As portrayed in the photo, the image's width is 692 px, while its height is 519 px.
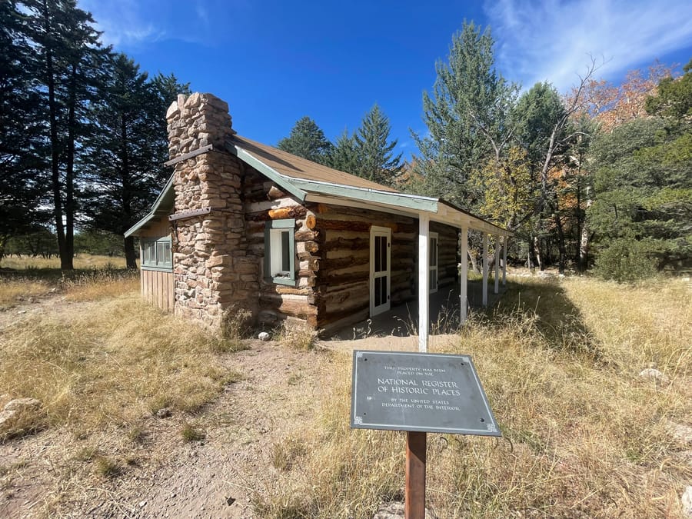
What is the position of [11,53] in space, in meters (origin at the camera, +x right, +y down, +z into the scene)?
(-17.33, -10.67, 15.02)

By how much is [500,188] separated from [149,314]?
16.2 m

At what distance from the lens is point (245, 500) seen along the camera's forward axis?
235 cm

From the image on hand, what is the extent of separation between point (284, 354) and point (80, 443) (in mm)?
3009

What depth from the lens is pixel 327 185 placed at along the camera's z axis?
5305 millimetres

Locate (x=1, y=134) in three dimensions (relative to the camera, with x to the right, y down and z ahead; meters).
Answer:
(-17.83, -6.49, 15.03)

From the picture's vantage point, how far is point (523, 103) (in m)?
17.0

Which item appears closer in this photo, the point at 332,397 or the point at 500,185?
the point at 332,397

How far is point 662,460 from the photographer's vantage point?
8.66 ft

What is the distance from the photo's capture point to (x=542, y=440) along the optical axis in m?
2.88

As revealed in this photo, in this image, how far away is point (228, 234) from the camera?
6871 mm

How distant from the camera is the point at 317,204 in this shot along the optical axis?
5984mm

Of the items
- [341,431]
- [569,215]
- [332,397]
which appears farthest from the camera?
[569,215]

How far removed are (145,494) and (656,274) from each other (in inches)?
690

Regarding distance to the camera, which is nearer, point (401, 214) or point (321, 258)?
point (321, 258)

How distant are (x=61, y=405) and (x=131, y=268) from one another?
16.4m

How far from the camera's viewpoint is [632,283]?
11.9m

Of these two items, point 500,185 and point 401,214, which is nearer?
point 401,214

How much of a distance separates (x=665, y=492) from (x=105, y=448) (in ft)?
16.5

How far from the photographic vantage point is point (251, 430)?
3285 millimetres

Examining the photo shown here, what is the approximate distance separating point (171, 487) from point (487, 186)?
1758 centimetres

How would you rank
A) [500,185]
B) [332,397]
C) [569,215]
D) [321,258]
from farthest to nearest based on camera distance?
[569,215] > [500,185] > [321,258] > [332,397]

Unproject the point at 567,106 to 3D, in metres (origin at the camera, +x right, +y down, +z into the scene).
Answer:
(15.57, -10.74, 20.36)
